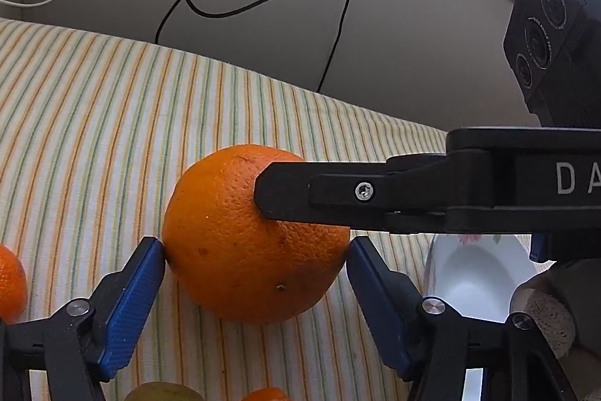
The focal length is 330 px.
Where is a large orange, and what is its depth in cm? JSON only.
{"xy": [246, 267], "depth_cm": 10.2}
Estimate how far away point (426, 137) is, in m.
0.283
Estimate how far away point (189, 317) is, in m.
0.124
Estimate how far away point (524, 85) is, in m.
0.112
